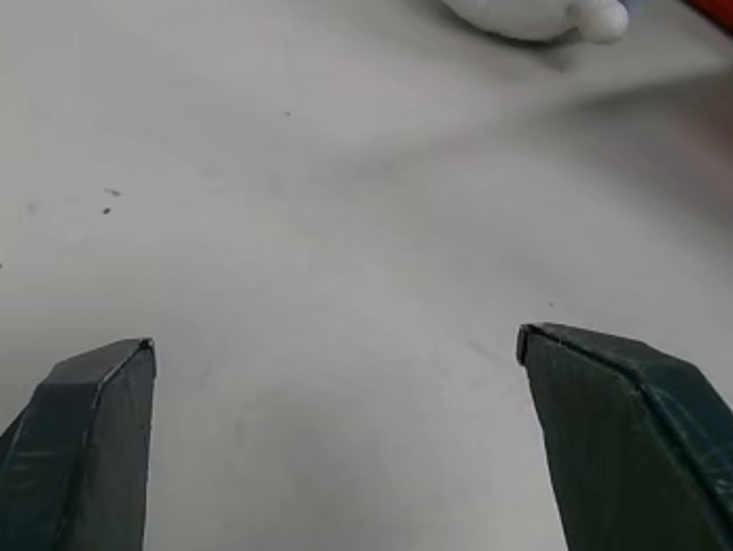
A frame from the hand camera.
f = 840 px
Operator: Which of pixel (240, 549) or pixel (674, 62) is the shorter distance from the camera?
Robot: pixel (240, 549)
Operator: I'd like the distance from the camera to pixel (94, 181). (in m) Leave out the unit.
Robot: 0.183
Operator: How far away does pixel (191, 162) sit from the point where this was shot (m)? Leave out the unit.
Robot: 0.194
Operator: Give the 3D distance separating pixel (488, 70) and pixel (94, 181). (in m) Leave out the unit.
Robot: 0.121
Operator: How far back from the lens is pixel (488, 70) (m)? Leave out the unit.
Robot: 0.246
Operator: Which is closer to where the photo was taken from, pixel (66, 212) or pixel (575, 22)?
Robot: pixel (66, 212)
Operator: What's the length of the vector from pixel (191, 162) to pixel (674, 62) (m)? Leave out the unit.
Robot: 0.158
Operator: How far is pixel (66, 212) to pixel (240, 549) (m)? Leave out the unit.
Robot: 0.085
